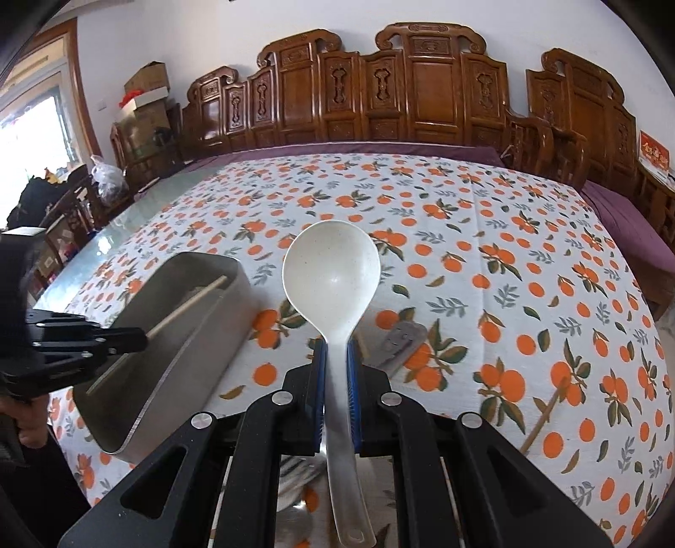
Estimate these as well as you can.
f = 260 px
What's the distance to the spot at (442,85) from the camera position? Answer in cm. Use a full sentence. Relative to the camera, the spot at (442,85) sits at a depth of 84.7 centimeters.
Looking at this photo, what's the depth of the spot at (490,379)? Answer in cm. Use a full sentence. The depth at the spot at (490,379) is 16.7 centimeters.
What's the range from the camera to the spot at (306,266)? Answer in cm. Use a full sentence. The z-distance from the camera to the spot at (306,266) is 14.8 centimeters.
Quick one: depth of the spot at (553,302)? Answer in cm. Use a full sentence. Measured from the camera, the spot at (553,302) is 20.3 centimeters away.
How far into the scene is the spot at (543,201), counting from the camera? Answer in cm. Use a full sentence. The distance between the lens and the spot at (543,201) is 35.3 centimeters.
